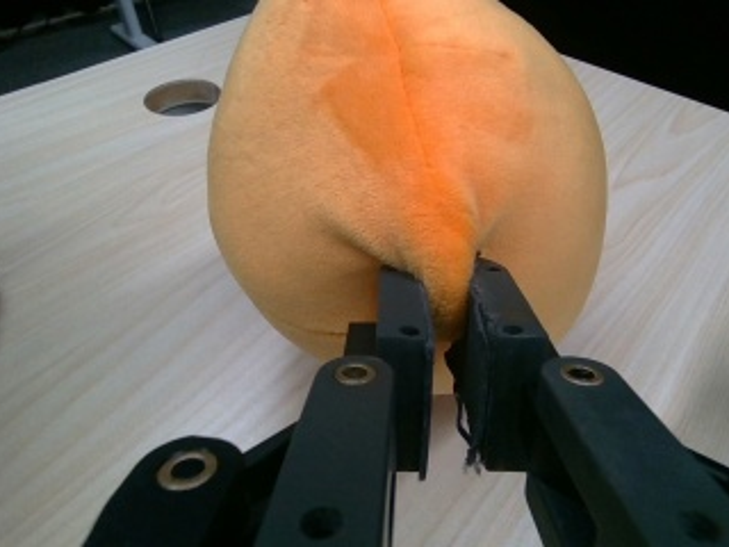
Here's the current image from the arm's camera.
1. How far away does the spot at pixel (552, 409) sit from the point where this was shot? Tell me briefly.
6.6 centimeters, roughly.
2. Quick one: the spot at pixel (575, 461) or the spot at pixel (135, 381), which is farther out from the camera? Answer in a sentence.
The spot at pixel (135, 381) is further away.
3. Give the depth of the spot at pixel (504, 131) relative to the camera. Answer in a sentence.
It's about 10.3 centimeters away.
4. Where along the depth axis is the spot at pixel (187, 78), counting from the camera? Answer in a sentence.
That's 35.6 centimeters.
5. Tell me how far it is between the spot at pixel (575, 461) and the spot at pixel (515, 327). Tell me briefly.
Roughly 2.4 centimeters.
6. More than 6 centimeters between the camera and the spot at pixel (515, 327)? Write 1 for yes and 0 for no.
1
